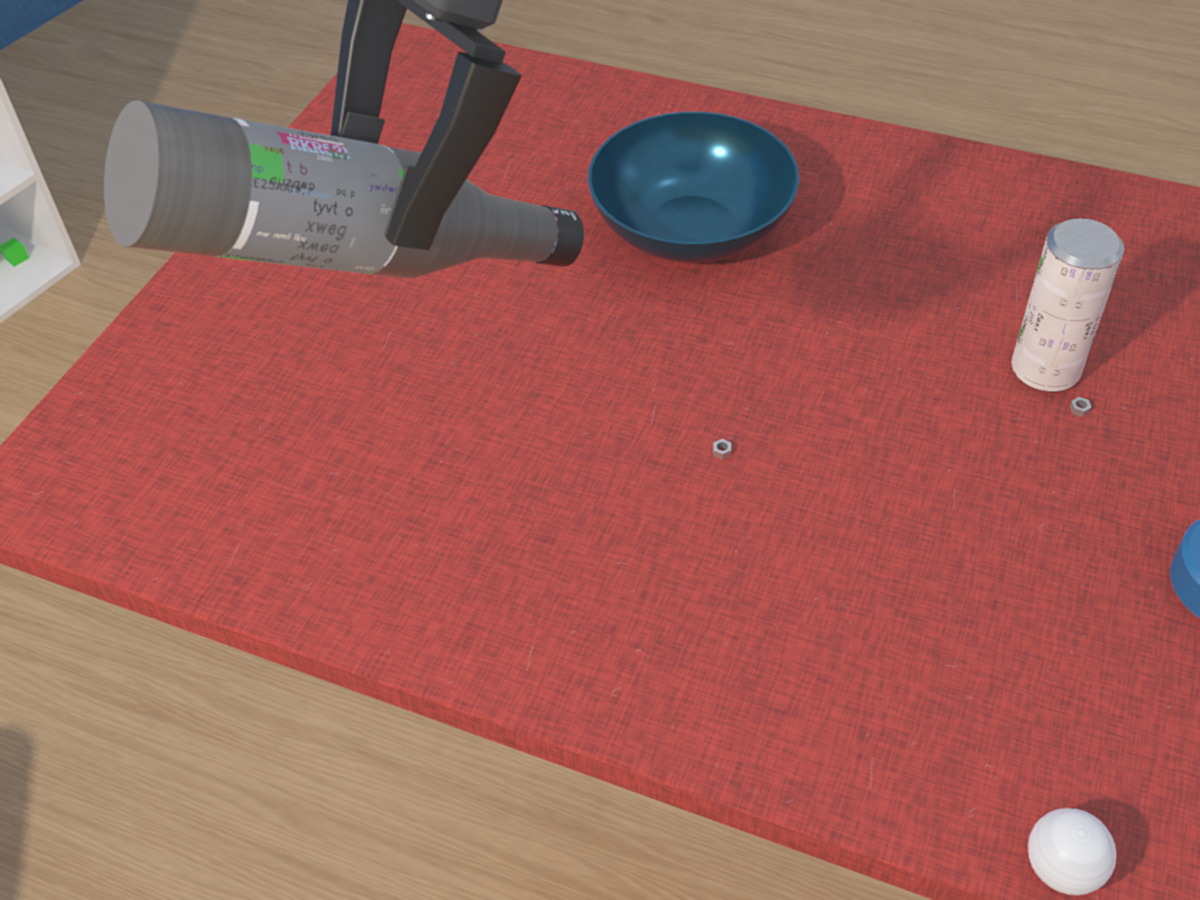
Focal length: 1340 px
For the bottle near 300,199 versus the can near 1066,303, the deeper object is the can.
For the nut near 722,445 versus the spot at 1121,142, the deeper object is the spot at 1121,142.
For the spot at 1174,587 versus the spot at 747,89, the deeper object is the spot at 747,89.
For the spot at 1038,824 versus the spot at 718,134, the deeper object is the spot at 718,134.
